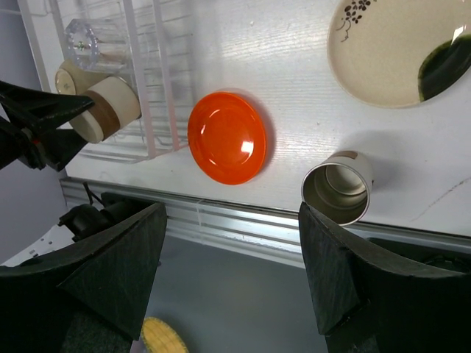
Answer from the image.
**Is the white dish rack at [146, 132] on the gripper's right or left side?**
left

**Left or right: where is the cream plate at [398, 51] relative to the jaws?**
right

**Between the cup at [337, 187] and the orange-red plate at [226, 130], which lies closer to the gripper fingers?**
cup

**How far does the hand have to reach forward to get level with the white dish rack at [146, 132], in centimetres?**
23.7

